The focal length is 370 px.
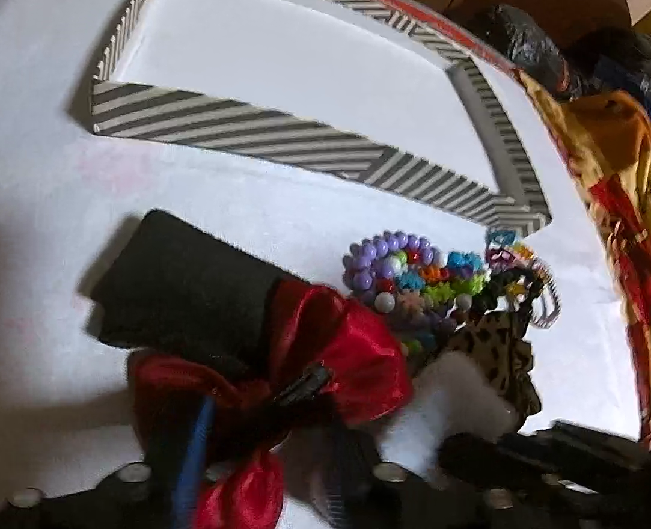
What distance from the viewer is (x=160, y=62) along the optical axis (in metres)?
0.188

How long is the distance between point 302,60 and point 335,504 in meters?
0.273

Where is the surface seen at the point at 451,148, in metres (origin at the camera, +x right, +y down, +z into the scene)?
(0.109, -0.099, 0.293)

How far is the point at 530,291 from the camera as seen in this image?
9.50 inches

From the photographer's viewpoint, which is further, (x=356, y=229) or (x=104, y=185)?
(x=356, y=229)

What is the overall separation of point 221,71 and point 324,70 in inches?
3.32

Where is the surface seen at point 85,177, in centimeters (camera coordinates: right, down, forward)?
(-10.7, -4.4, 14.0)

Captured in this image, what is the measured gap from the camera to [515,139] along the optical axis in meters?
0.307

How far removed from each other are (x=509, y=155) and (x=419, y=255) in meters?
0.187

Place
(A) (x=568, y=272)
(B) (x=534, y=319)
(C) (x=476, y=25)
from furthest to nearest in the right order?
(C) (x=476, y=25) → (A) (x=568, y=272) → (B) (x=534, y=319)

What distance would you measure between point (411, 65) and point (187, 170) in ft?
0.918

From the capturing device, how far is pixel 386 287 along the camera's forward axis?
0.181m

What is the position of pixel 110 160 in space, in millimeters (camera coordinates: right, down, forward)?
(-99, -53, 150)

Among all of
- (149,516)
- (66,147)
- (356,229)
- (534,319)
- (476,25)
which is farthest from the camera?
(476,25)

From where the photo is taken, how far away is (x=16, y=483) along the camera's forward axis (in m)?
0.080

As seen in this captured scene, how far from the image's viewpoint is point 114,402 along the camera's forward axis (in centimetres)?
11.2

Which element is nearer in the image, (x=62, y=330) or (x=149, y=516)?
(x=149, y=516)

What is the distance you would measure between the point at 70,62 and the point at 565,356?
17.34 inches

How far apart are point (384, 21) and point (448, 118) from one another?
0.400 feet

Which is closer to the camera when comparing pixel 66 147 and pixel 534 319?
pixel 66 147

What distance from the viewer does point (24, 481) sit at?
82 mm

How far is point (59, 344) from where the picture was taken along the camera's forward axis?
110 millimetres

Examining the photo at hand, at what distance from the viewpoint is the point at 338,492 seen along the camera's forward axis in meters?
0.071
